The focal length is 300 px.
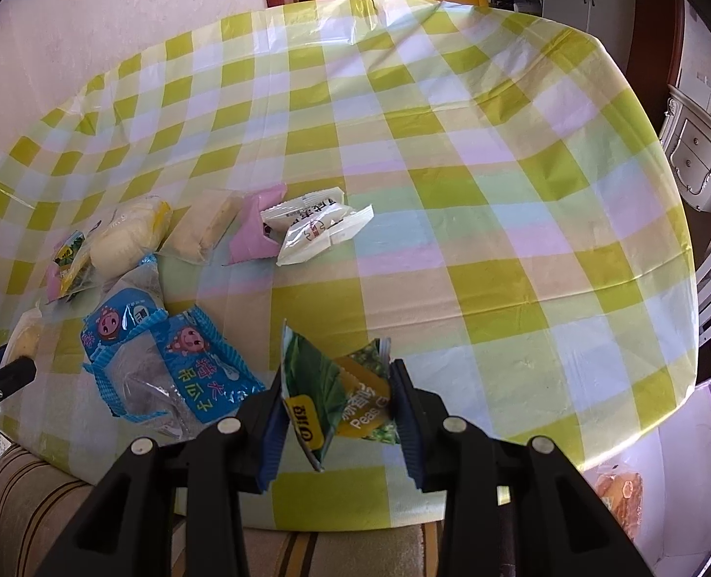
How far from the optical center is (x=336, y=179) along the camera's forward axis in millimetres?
247

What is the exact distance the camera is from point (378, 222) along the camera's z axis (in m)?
0.21

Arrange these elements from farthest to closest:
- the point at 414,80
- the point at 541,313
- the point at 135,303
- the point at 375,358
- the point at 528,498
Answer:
the point at 414,80 > the point at 541,313 > the point at 135,303 > the point at 375,358 > the point at 528,498

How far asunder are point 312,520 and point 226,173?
30.3 centimetres

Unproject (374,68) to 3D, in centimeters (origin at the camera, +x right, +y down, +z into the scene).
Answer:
(2.9, -30.9, 34.0)

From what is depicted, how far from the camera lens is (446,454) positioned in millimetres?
69

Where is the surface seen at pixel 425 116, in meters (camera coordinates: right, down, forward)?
(0.079, -0.190, 0.287)

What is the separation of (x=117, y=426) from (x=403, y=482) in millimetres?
177

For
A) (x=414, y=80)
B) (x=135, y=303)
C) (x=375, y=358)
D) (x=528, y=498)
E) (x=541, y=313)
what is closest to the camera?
(x=528, y=498)

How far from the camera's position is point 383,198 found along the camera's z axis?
0.23m

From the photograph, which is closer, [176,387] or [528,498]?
[528,498]

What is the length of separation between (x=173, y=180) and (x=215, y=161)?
0.06m

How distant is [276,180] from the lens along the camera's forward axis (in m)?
0.25

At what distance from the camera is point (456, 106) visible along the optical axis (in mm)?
286

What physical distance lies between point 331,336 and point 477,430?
0.10 m

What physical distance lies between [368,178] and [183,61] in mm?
444

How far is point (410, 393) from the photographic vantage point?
93 mm

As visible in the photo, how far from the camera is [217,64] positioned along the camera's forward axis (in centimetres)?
36.0

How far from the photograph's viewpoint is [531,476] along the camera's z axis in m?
0.06

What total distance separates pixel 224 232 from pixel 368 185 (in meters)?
0.12

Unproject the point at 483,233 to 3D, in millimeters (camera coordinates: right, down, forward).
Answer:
(92, -40, 201)

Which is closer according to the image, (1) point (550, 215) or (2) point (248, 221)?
(2) point (248, 221)

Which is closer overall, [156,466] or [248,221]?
[156,466]
